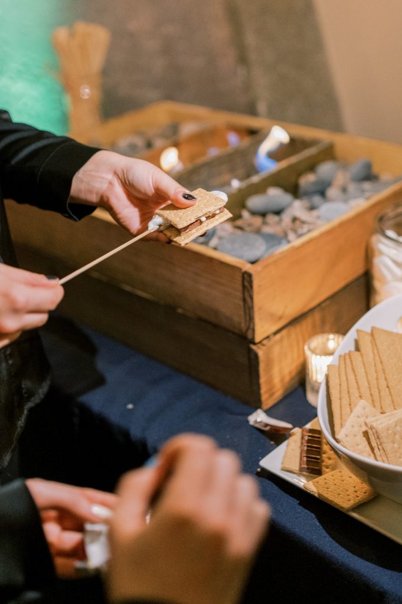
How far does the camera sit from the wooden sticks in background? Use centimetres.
Estimated at 169 centimeters.
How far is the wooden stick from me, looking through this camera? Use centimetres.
97 centimeters.
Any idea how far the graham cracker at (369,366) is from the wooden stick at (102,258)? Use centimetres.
Somewhere around 33 centimeters.
